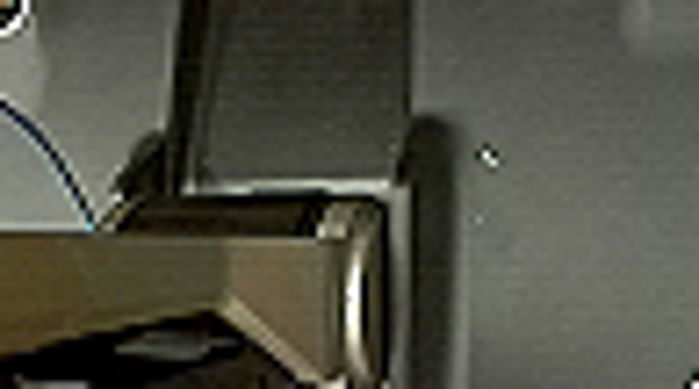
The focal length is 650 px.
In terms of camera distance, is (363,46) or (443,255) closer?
(443,255)

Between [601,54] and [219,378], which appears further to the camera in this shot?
[601,54]

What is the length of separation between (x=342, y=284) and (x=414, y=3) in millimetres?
199

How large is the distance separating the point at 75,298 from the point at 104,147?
1.177 ft

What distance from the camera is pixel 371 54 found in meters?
0.47

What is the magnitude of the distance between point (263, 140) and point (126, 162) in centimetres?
10.9

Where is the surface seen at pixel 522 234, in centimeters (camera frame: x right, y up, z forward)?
(10.1, -2.3, 37.9)

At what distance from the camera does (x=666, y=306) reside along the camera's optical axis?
354mm

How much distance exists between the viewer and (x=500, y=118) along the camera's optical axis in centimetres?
39.9

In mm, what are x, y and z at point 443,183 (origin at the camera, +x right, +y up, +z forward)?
(56, 6, 394)

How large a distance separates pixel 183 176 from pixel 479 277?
24.0 cm

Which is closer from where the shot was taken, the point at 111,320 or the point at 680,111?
the point at 111,320

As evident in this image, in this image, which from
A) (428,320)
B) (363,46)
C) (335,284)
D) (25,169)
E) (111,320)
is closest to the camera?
(111,320)

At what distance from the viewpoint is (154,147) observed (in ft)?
1.62

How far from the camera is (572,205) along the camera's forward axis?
14.89 inches

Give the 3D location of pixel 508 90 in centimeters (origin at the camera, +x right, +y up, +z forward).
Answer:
(9.6, 6.3, 40.2)

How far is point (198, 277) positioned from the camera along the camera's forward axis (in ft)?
0.78

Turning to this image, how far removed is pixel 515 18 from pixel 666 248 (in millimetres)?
164

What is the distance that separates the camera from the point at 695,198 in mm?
362

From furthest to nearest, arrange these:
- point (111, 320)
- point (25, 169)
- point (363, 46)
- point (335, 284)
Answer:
1. point (25, 169)
2. point (363, 46)
3. point (335, 284)
4. point (111, 320)

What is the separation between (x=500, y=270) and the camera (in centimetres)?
37.7

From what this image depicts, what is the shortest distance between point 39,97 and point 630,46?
44.7 centimetres

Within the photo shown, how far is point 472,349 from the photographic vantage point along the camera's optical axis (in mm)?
370
